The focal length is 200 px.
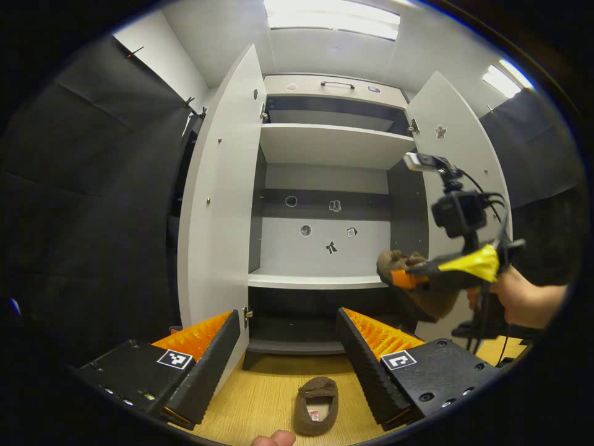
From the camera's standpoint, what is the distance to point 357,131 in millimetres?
488

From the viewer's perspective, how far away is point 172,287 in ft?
2.749

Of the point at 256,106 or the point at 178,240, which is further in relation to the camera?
the point at 256,106

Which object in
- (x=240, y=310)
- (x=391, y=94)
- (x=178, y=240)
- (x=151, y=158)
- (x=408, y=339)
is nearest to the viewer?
(x=408, y=339)

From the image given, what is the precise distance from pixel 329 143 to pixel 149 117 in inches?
34.07

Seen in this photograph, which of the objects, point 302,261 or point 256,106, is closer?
point 256,106

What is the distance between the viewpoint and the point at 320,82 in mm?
529

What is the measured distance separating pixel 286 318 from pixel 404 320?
0.420 m

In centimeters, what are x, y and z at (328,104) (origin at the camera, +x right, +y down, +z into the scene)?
(10.9, -46.4, 56.7)

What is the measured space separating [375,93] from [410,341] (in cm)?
77.0

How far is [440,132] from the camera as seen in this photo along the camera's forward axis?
33.1cm

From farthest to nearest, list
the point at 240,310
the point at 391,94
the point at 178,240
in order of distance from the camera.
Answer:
the point at 391,94, the point at 240,310, the point at 178,240

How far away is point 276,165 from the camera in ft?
2.461

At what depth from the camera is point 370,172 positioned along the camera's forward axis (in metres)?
0.737

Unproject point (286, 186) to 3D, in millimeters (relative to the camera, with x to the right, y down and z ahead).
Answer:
(-41, -160, 745)

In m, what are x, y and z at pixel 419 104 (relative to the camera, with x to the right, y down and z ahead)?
(0.356, -0.391, 0.388)

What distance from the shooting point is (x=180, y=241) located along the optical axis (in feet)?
0.599

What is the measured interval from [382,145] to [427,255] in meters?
0.396

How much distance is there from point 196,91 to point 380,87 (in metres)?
1.958

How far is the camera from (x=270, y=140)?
1.882 ft

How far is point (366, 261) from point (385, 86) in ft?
2.580

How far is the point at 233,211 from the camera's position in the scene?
336 mm

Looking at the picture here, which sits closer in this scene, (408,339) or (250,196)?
(408,339)
